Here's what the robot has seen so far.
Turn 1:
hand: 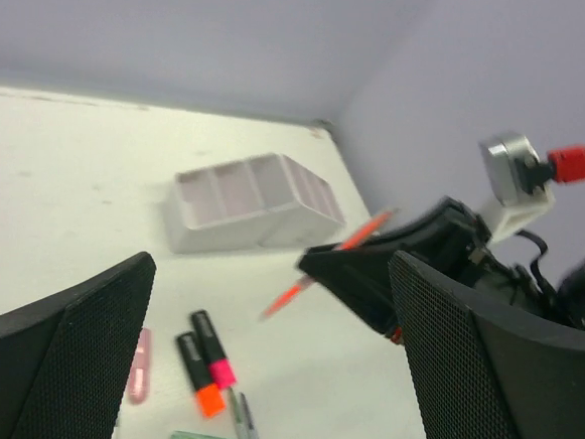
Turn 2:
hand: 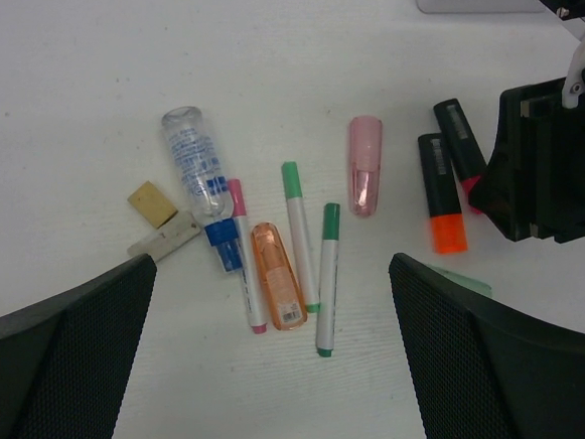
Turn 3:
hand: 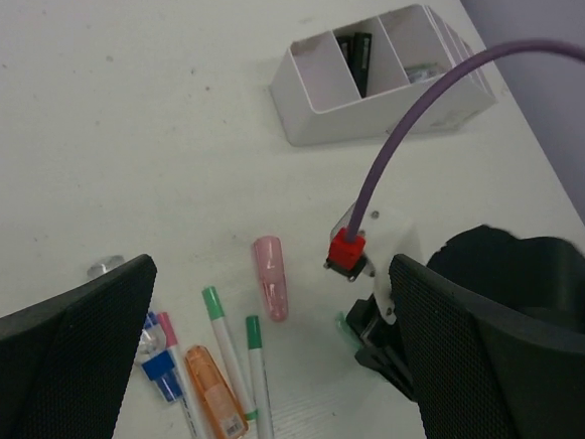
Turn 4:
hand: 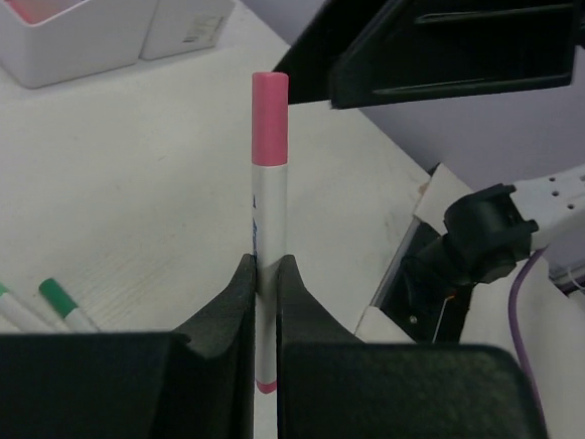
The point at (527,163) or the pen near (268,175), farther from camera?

the point at (527,163)

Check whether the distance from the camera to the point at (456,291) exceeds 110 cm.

no

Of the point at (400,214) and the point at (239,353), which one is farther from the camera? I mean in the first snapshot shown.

the point at (400,214)

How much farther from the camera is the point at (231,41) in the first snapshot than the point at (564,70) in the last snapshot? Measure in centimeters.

56.3 cm

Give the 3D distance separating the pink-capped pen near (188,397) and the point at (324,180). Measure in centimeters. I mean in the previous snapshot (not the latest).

27.1 cm

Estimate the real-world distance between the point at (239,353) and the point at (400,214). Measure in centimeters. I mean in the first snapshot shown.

49.0 cm

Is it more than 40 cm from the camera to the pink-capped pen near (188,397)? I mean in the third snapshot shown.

no

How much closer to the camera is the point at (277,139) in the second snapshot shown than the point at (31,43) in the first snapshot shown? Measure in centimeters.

23.9 cm

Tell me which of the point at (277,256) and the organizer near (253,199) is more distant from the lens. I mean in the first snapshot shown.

the point at (277,256)

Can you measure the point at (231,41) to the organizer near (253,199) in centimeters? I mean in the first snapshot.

32.0 cm

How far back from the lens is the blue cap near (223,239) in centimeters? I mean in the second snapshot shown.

29.1 cm

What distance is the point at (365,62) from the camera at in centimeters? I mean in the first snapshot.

86.6 cm

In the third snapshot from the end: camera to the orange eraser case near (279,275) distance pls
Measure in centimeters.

30.4 cm

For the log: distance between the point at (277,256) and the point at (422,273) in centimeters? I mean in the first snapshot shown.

55.3 cm

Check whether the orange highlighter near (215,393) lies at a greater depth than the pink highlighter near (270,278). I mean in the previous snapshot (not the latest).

no

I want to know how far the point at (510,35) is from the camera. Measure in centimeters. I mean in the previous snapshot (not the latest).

70.4 cm

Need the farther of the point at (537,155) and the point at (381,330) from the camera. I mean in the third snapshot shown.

the point at (537,155)

